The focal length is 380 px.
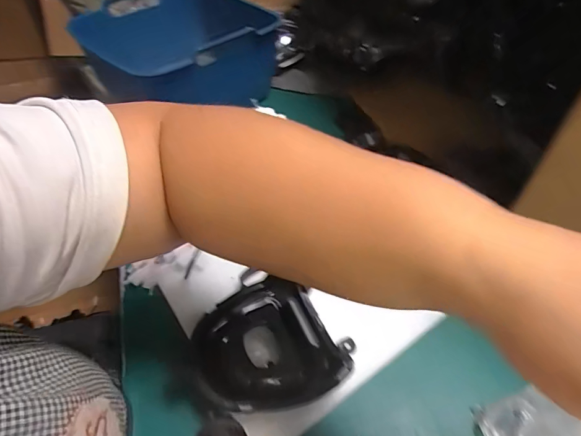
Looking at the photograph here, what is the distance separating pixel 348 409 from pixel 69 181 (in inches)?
12.27

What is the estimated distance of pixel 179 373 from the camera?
1.280ft

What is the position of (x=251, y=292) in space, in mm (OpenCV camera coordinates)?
(-41, 79, 405)

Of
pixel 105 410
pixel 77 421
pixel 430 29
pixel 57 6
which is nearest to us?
pixel 77 421

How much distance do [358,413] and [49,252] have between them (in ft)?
0.985

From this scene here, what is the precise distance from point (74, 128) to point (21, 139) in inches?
1.11

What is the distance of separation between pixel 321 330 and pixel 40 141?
0.279 m

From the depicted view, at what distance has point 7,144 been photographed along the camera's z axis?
193 mm

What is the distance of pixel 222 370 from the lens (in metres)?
0.388

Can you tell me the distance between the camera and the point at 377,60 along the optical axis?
0.664 m

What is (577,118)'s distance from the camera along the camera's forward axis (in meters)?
0.316

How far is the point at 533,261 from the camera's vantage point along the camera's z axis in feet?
0.437

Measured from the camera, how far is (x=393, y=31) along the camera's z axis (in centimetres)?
67.9

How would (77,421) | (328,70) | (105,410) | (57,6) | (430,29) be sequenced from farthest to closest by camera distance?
(57,6) > (328,70) > (430,29) > (105,410) > (77,421)

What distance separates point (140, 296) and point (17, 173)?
282 mm

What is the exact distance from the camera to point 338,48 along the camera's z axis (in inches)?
28.96

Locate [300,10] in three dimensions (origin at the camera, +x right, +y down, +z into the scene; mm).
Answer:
(19, -415, 769)

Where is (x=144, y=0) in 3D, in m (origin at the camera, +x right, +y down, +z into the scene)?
(-0.278, -0.413, 0.730)

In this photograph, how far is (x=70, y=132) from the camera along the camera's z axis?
0.216 metres

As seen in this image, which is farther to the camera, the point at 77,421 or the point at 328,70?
the point at 328,70

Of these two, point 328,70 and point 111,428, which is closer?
point 111,428

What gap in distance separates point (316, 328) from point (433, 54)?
0.503m
